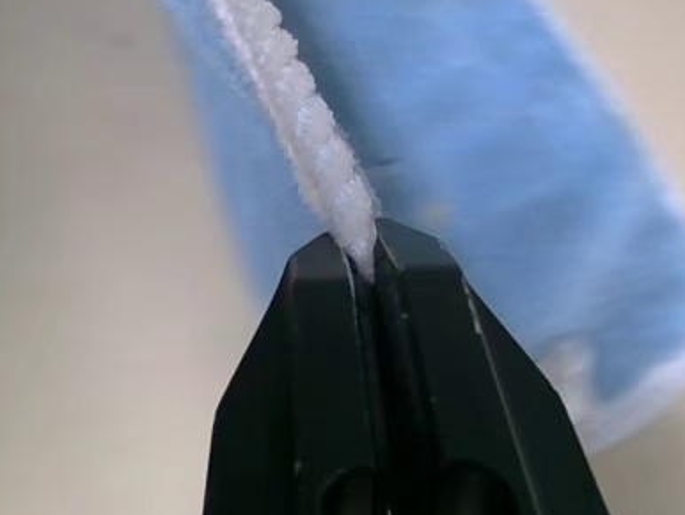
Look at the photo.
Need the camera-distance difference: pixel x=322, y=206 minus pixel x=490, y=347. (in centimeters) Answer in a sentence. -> The front-to-back separation from pixel x=490, y=347 back to pixel x=322, y=206 is 2.2 centimeters.
